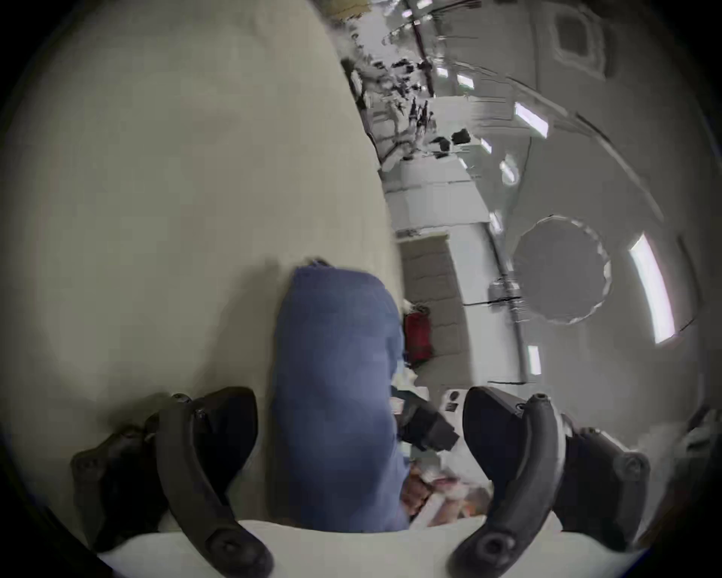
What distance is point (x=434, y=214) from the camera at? 9.5 ft
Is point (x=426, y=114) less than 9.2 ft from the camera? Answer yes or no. Yes
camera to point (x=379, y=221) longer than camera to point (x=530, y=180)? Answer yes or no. No
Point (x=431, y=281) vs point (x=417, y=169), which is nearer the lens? Point (x=431, y=281)
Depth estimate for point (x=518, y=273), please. 4.5 ft
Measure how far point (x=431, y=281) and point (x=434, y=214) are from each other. 6.8 ft
